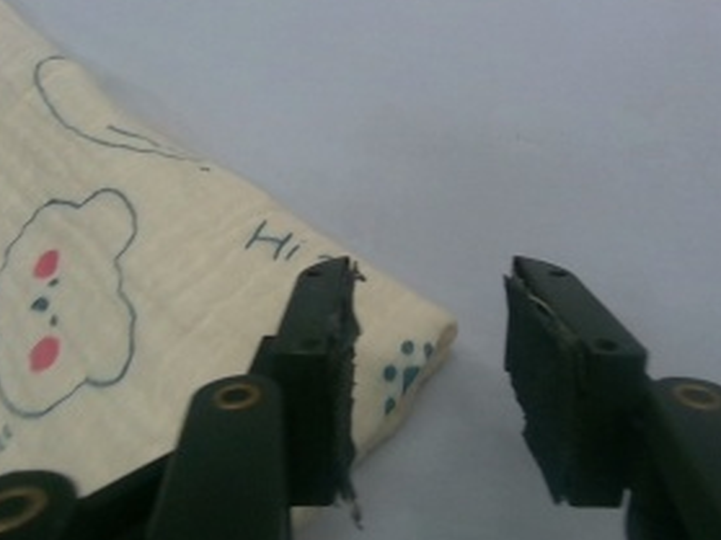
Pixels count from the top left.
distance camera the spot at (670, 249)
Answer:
around 138 millimeters
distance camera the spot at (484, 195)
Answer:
around 154 millimeters
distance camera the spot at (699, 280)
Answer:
around 133 millimeters
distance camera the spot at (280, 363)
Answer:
around 73 millimeters
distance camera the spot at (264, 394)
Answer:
around 69 millimeters
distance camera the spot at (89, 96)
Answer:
around 191 millimeters
